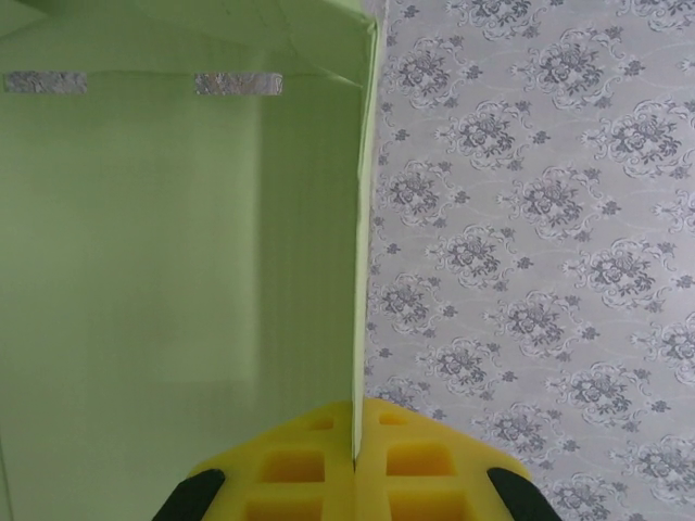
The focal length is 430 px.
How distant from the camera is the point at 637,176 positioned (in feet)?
1.184

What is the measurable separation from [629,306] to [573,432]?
0.443 ft

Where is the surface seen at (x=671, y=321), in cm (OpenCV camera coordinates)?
(28.4, 5.4, 36.9)

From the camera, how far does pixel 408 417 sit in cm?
8.1

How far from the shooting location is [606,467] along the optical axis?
0.406m

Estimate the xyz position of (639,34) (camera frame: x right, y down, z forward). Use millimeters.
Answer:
(239, -187, 345)

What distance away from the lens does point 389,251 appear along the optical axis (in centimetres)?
44.7

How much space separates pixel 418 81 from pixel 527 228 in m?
0.175

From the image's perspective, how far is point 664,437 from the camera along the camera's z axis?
15.16 inches

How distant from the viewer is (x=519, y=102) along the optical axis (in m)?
0.384

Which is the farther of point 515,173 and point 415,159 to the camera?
point 415,159

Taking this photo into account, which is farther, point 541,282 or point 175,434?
point 541,282

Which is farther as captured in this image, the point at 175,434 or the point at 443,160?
the point at 443,160

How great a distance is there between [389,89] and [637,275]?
0.288 m

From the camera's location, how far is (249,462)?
2.62 inches

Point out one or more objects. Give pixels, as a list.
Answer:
- upright wall (175, 272)

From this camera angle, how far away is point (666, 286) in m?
0.367

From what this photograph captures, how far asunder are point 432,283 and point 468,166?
122mm
